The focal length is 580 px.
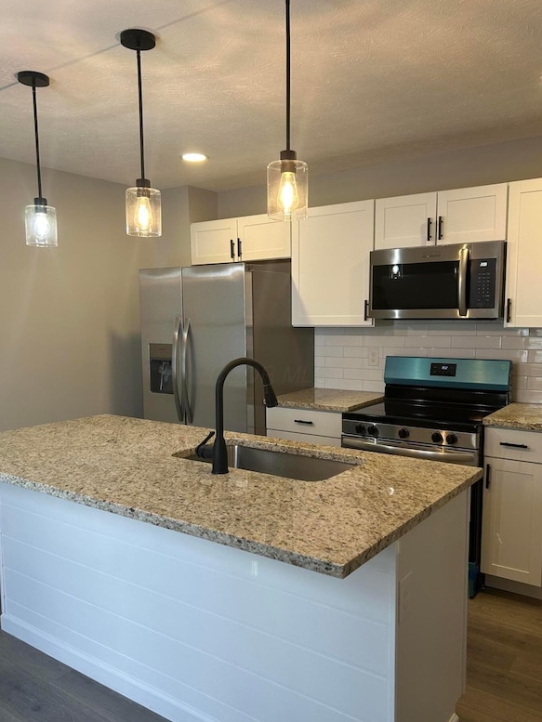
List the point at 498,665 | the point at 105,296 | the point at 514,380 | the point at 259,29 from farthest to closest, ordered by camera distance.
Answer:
the point at 105,296, the point at 514,380, the point at 498,665, the point at 259,29

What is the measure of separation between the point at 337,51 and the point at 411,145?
4.48 ft

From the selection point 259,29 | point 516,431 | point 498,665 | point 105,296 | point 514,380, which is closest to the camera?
point 259,29

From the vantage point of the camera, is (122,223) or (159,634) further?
(122,223)

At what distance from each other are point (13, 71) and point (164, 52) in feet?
2.07

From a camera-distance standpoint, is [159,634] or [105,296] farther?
[105,296]

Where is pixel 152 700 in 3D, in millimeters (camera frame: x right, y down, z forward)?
(-432, 1241, 2081)

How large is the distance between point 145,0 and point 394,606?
6.22 ft

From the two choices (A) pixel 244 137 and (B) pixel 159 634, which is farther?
(A) pixel 244 137

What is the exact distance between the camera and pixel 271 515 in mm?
1514

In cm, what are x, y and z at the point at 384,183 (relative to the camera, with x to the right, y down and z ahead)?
(74, -116, 380)

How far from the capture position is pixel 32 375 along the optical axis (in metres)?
3.75

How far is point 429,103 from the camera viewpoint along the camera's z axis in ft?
8.80

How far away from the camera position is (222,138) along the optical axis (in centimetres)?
320

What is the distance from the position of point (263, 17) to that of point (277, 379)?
7.40 ft

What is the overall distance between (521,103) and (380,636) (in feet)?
7.92

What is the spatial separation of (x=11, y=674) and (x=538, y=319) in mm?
2969

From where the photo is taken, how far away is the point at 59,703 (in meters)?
2.16

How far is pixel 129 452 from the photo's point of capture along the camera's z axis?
7.32 feet

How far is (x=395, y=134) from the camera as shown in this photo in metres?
3.15

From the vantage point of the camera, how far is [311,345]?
4169 mm

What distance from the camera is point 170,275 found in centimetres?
388

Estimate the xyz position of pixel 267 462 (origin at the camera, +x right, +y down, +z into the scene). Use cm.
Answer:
(-2, 42, 237)
